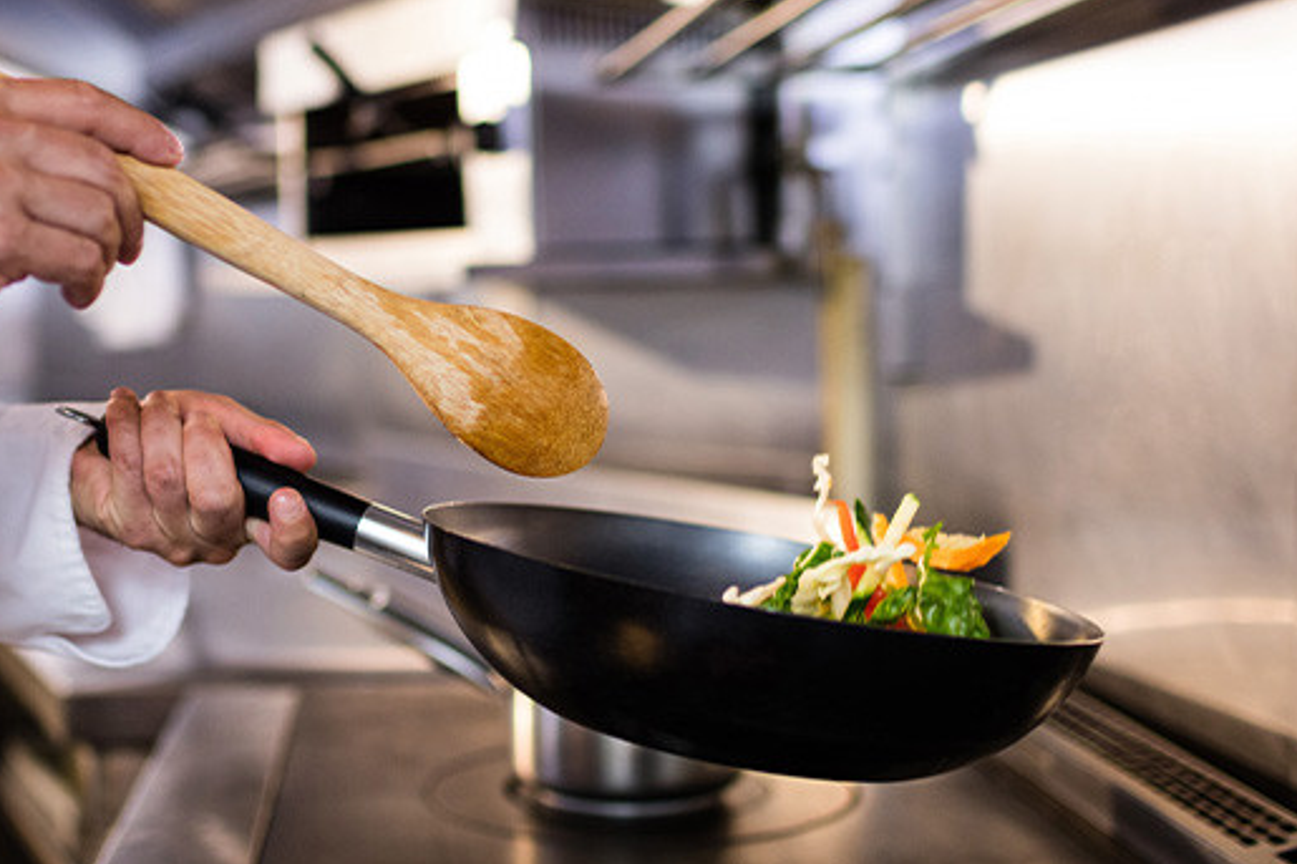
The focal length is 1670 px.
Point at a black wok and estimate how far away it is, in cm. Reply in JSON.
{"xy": [708, 651], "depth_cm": 62.2}
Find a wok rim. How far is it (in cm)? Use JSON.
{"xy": [668, 593], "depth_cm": 62.1}
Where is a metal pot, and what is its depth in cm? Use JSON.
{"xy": [550, 736], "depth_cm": 97.4}
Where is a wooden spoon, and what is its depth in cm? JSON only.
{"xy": [421, 338], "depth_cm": 69.7}
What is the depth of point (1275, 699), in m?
0.848
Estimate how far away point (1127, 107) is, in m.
0.951
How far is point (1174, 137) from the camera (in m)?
0.910
